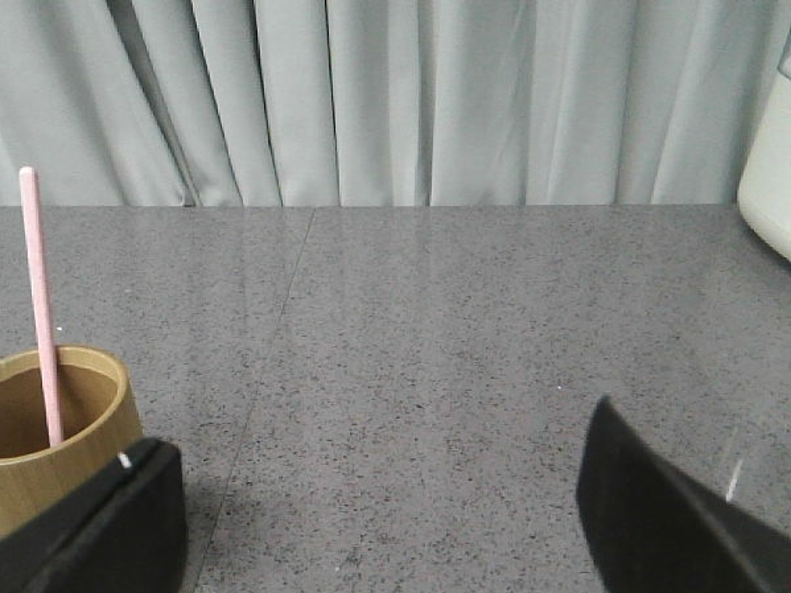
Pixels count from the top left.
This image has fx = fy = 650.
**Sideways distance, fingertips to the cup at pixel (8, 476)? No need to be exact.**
15 centimetres left.

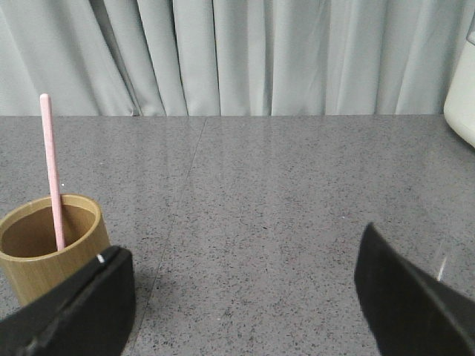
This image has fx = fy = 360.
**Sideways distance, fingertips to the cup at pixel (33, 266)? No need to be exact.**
15 centimetres left.

